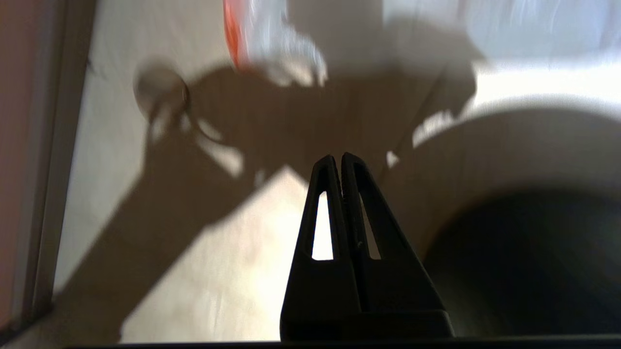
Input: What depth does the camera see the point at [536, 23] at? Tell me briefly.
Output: The point at [536, 23] lies at roughly 22.3 cm from the camera.
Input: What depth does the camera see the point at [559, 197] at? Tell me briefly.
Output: The point at [559, 197] lies at roughly 24.7 cm from the camera.
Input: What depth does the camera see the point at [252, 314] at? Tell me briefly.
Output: The point at [252, 314] lies at roughly 36.8 cm from the camera.
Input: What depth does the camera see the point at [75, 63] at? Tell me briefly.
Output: The point at [75, 63] lies at roughly 31.7 cm from the camera.
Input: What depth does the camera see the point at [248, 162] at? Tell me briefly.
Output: The point at [248, 162] lies at roughly 31.8 cm from the camera.
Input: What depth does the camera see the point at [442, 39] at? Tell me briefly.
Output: The point at [442, 39] lies at roughly 24.5 cm from the camera.
